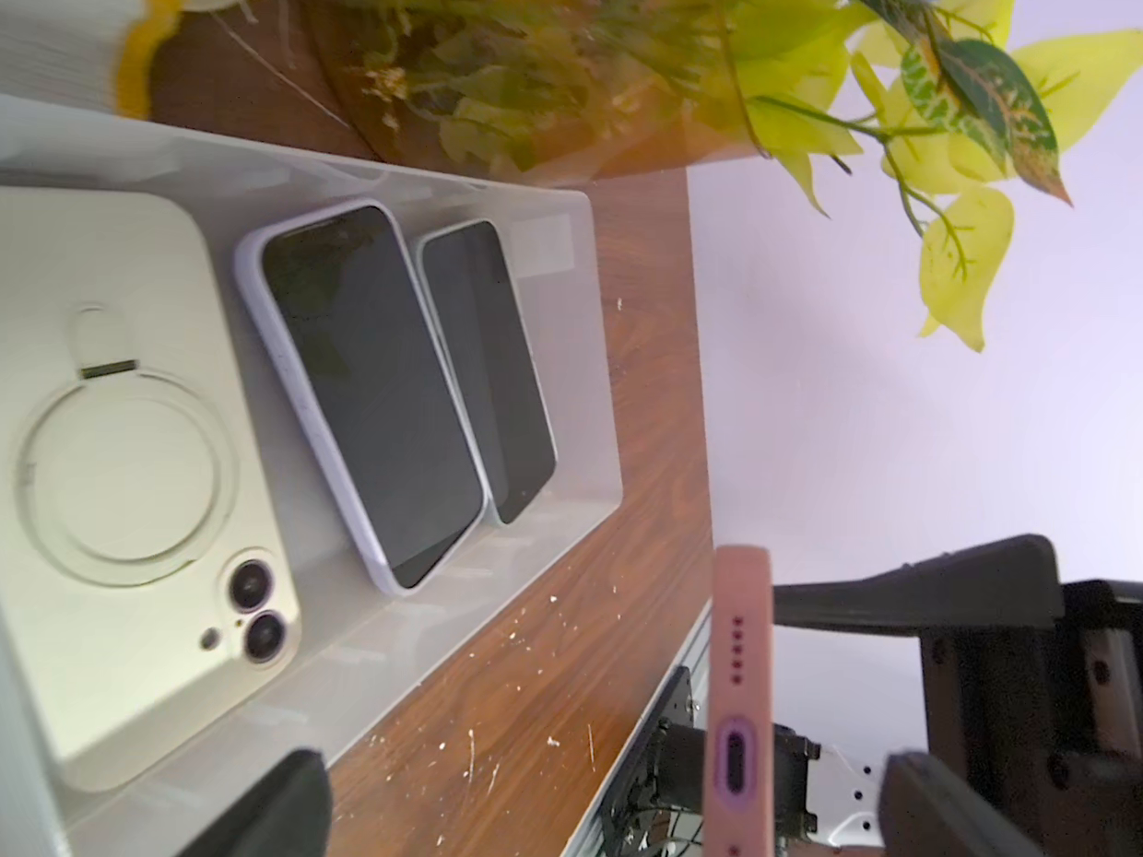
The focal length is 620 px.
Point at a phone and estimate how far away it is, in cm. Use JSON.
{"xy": [324, 270], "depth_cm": 24.4}
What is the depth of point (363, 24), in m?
0.260
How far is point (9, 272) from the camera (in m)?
0.162
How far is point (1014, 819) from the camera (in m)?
0.170
